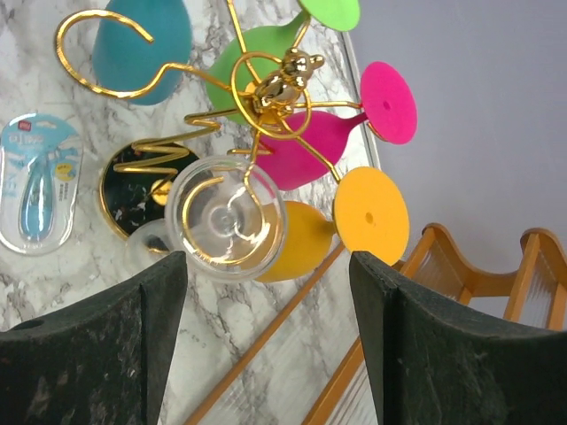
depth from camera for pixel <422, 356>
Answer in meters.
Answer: 0.076 meters
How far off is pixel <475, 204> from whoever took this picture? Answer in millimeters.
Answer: 631 millimeters
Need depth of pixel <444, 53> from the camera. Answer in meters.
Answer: 0.652 meters
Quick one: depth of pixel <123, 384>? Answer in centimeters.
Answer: 8.7 centimeters
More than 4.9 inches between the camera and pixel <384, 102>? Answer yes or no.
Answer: Yes
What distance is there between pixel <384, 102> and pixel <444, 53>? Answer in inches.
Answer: 18.0 inches
